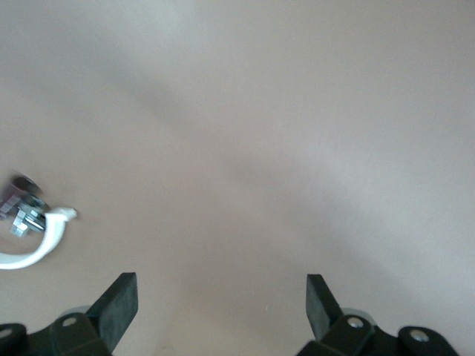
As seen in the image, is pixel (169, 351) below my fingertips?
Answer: Yes.
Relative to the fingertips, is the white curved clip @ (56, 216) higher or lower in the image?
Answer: Higher.
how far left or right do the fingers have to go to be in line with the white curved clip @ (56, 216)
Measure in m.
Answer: 0.238 m left.
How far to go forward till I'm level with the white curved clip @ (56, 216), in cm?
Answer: 22.2 cm.
